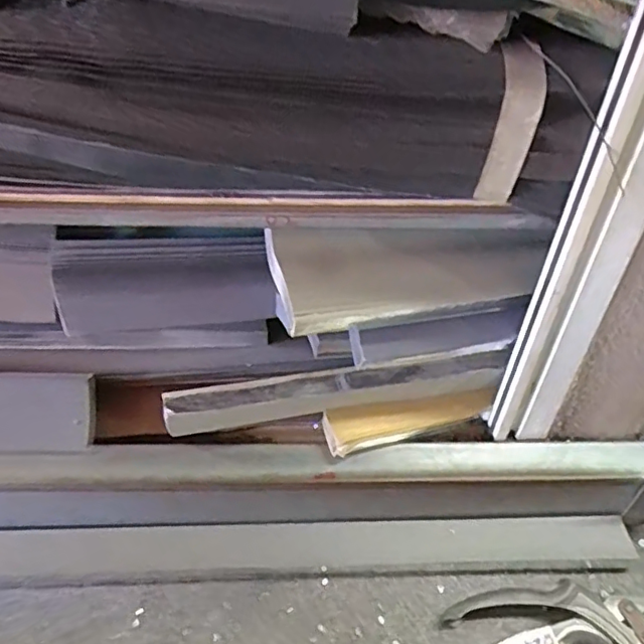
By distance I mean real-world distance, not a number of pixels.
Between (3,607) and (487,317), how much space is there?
43.4cm

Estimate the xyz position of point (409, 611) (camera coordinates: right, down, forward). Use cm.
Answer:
(6.9, 22.9, 46.8)

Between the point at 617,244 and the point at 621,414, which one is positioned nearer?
the point at 617,244

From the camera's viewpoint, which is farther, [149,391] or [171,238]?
[149,391]

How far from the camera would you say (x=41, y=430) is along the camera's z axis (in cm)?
46.9

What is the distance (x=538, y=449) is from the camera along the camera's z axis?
19.94 inches

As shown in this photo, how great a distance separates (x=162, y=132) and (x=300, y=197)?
0.330 feet

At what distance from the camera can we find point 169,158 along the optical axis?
1.164 feet

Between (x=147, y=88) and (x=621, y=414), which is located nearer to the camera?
(x=147, y=88)

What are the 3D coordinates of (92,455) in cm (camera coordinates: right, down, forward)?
(-18.3, 10.6, 47.2)

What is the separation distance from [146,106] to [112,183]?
68 mm

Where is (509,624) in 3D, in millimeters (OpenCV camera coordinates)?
(149, 239, 469)

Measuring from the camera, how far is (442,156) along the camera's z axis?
36.0cm

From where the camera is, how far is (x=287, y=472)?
47.2 centimetres

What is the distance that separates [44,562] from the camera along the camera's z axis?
47.4cm

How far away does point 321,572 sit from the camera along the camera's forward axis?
48.6cm

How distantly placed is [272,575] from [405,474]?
5.34 inches

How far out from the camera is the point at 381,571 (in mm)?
488

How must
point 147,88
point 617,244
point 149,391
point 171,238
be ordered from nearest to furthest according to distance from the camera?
point 147,88 < point 617,244 < point 171,238 < point 149,391

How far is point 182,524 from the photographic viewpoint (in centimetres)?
49.3

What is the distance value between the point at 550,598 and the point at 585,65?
385mm

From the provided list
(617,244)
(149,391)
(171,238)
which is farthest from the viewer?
(149,391)
